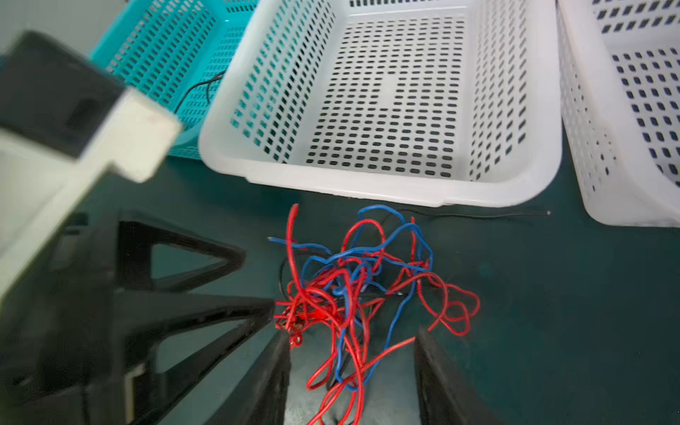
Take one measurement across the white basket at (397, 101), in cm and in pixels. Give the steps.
True size ~ 26.2 cm
Opposite edges: (213, 103), (559, 103)
Size in pixels = 559 - 213 = 346 px
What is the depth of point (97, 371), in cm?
8.9
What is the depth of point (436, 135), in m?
0.27
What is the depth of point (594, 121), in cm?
14.2
